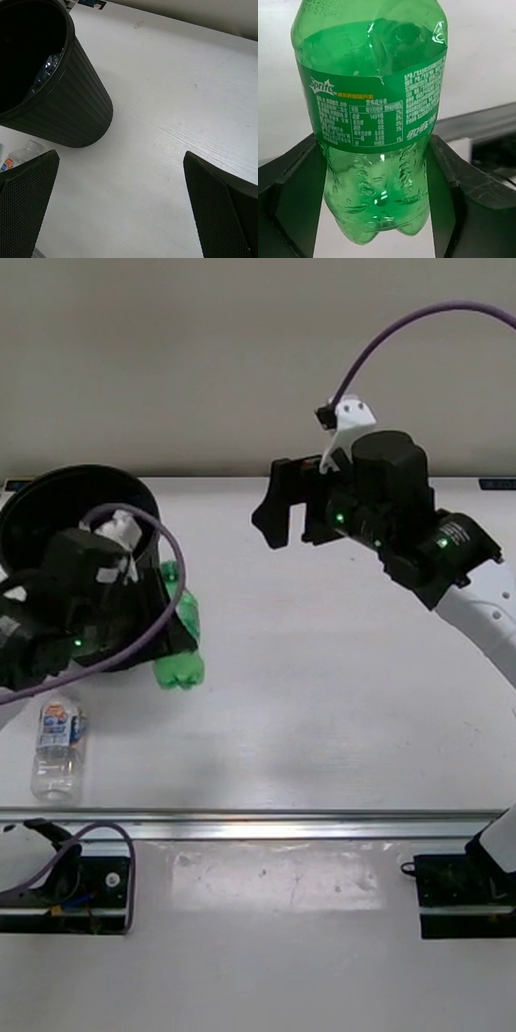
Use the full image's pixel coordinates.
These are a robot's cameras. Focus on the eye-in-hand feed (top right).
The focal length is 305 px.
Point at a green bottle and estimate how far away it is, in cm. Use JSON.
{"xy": [370, 71], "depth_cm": 9.5}
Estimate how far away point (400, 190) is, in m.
0.127
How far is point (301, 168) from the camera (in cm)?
10.0
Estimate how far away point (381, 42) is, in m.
0.093
